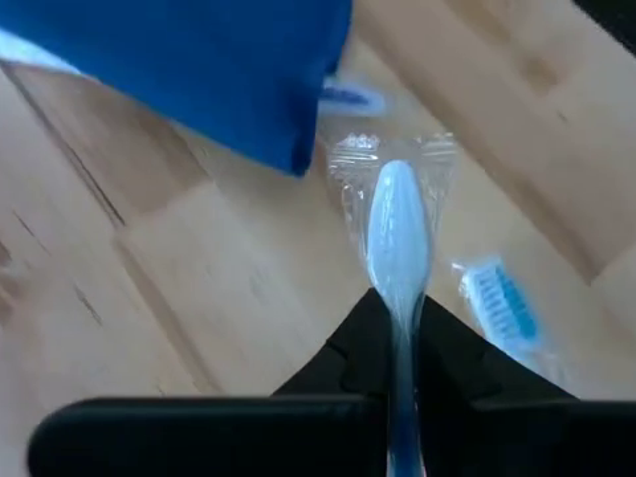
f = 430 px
Measured from the camera, point x=543, y=119 is 6.8 inches away.
In camera coordinates, point x=115, y=210 has a depth of 6.8 inches.
Between point x=78, y=29 and point x=114, y=349, the more distant from the lens is point x=78, y=29.
The distance from the camera to point x=121, y=350 is 6.1 inches.
The image puts point x=298, y=277 at a depth of 6.2 inches.
By my estimate, point x=203, y=107 is 5.7 inches from the camera.
